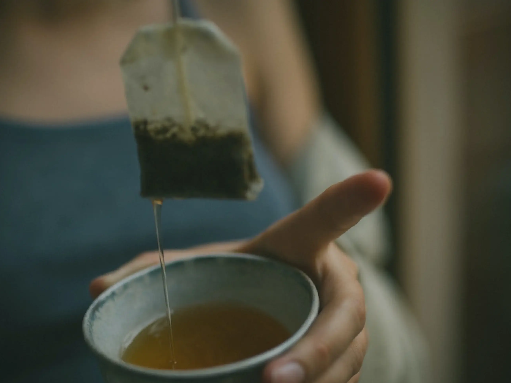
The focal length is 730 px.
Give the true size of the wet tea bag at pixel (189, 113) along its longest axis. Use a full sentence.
The maximum extent of the wet tea bag at pixel (189, 113) is roughly 6.2 cm.

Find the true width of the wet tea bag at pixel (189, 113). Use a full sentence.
Width-wise, the wet tea bag at pixel (189, 113) comes in at 4.0 cm.

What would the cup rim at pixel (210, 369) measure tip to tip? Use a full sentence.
Based on the photo, the length of the cup rim at pixel (210, 369) is estimated at 7.9 cm.

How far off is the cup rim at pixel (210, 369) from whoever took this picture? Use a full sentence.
The depth of the cup rim at pixel (210, 369) is 24.7 cm.

